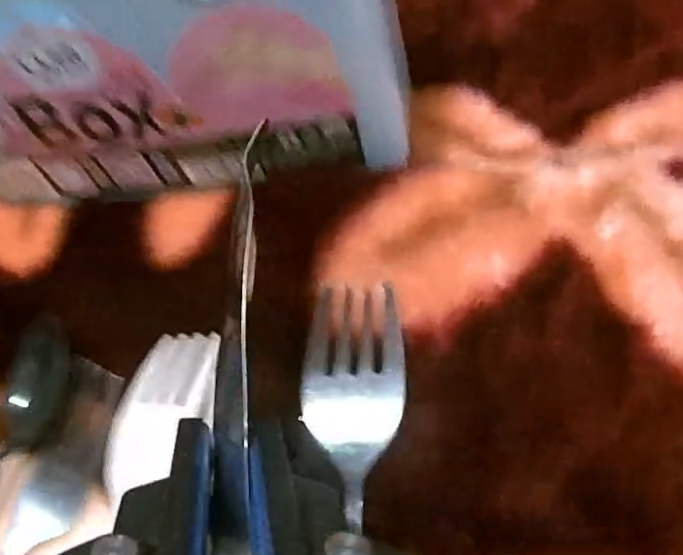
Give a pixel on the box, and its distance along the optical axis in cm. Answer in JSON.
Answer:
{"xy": [123, 26], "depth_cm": 14.5}

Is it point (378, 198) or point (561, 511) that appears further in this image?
point (378, 198)

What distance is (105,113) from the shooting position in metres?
0.174

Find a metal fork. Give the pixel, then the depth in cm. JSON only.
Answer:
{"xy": [352, 376], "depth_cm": 14.4}

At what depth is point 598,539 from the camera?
4.60 inches

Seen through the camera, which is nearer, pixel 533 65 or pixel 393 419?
pixel 393 419

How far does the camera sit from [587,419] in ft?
0.434

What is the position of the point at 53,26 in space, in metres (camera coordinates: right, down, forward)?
(-0.079, -0.072, 0.144)

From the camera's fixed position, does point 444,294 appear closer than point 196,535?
No

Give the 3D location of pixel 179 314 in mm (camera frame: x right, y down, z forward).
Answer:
(-48, 11, 173)

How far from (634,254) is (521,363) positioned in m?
0.045

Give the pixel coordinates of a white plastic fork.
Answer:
[162, 405]

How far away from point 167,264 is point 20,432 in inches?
2.79

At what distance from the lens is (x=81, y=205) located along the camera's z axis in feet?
0.692

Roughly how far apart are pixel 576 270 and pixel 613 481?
0.056 meters

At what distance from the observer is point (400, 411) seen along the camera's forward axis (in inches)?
5.52

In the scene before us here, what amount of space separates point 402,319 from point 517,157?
0.257 ft

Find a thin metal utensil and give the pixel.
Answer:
(241,231)

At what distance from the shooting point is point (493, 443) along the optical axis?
5.31 inches

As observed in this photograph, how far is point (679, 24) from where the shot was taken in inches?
7.46

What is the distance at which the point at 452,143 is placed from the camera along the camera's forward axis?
208mm

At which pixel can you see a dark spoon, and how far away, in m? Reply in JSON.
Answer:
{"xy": [31, 398], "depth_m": 0.158}
